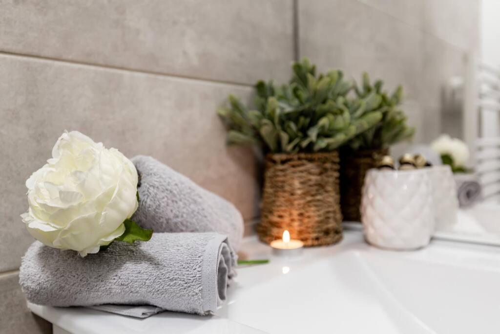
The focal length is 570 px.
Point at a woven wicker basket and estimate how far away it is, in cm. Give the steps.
Pixel: (302, 198)
Endpoints: (302, 153), (304, 244)
Size in the image = sqrt((304 - 302)**2 + (244 - 153)**2) = 91 px
Real size ~ 11.6 cm
Distance from the camera = focal length * real size / size in the image = 570 * 11.6 / 91 = 72.7 cm
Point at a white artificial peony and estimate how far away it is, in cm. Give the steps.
Pixel: (81, 195)
Endpoints: (49, 245), (111, 148)
Size in the image = sqrt((111 - 49)**2 + (245 - 148)**2) = 115 px
Real size ~ 10.0 cm
Distance from the camera = focal length * real size / size in the image = 570 * 10.0 / 115 = 49.6 cm
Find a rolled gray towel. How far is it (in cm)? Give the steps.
Pixel: (134, 273)
Endpoints: (19, 278), (233, 267)
Size in the image = sqrt((233 - 19)**2 + (278 - 267)**2) = 214 px
Real size ~ 19.4 cm
Distance from the camera = focal length * real size / size in the image = 570 * 19.4 / 214 = 51.7 cm
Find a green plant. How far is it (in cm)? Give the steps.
Pixel: (300, 113)
Endpoints: (225, 121), (379, 112)
Size in the image = sqrt((379 - 225)**2 + (121 - 112)**2) = 154 px
Real size ~ 19.5 cm
Distance from the camera = focal length * real size / size in the image = 570 * 19.5 / 154 = 72.2 cm
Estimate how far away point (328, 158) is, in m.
0.726
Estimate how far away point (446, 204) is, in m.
0.749
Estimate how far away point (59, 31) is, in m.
0.586
